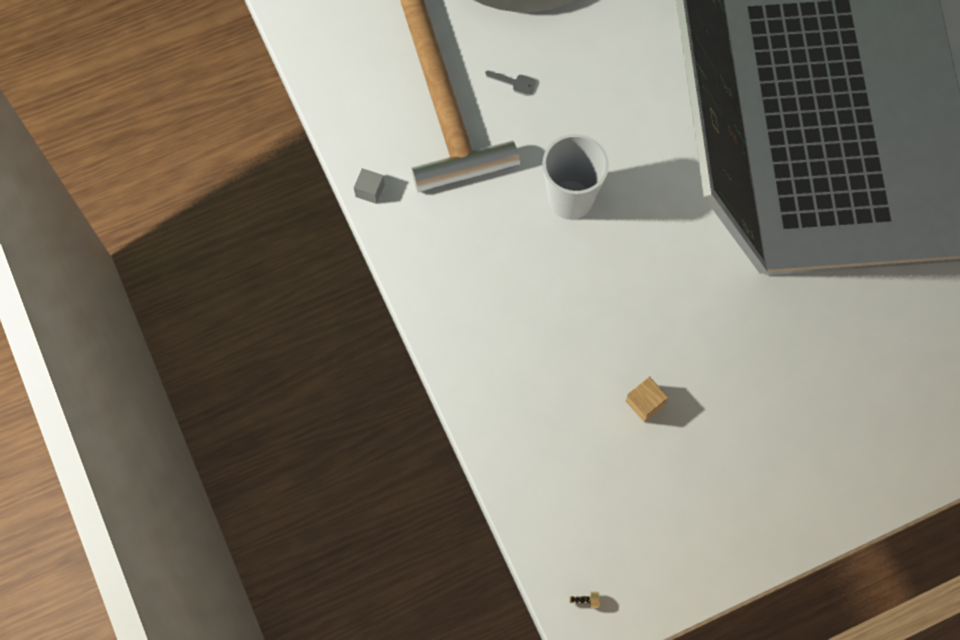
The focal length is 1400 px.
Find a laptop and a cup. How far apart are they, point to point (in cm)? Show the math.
Laptop: pixel (827, 129), depth ~ 146.5 cm
Cup: pixel (574, 173), depth ~ 144.3 cm
Gap in the image plane ~ 27.1 cm
Depth gap = 146.5 - 144.3 = 2.2 cm
Total distance = sqrt(gap in the image plane**2 + depth gap**2) = sqrt(27.1**2 + 2.2**2) = 27.2 cm
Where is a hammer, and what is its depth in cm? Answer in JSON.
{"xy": [449, 115], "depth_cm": 145.8}
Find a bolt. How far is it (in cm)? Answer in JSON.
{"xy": [587, 599], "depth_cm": 130.4}
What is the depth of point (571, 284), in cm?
142.1
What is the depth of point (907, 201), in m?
1.438
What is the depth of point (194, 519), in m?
1.684
